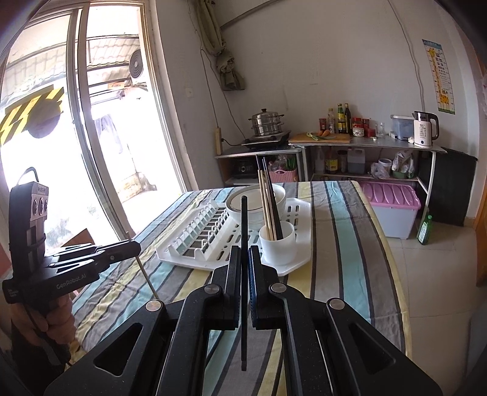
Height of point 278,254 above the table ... 0.041 metres.
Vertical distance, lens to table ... 0.280 metres.
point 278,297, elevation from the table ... 0.213 metres.
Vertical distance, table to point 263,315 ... 0.213 metres.
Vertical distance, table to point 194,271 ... 0.000 metres.
